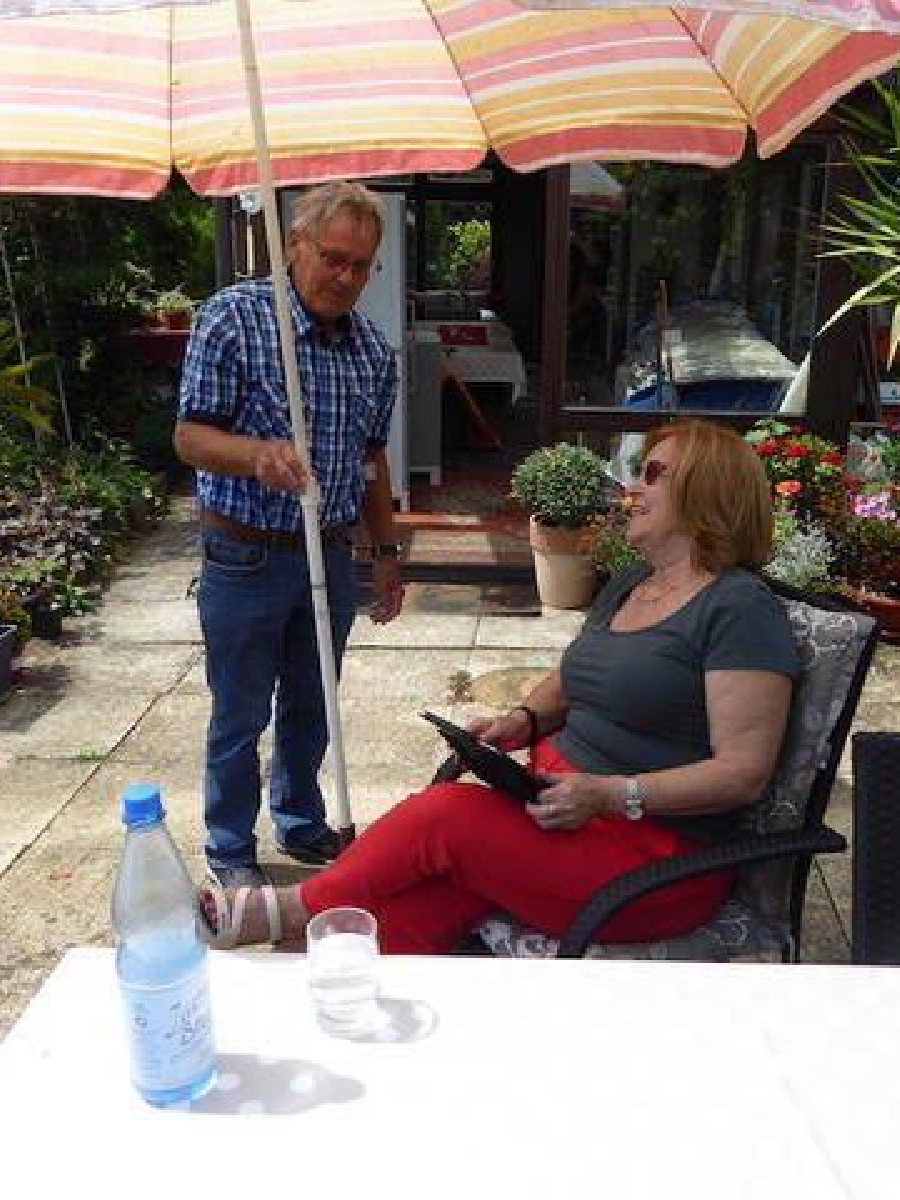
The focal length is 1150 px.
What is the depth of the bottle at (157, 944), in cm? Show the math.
Edges: (143, 783), (177, 1106)
Physical span ≈ 30.4 cm
Span in the image = √((177 - 143)² + (1106 - 783)²) = 325 px
Depth = focal length × physical span / span in the image = 1150 × 30.4 / 325 = 107.6 cm
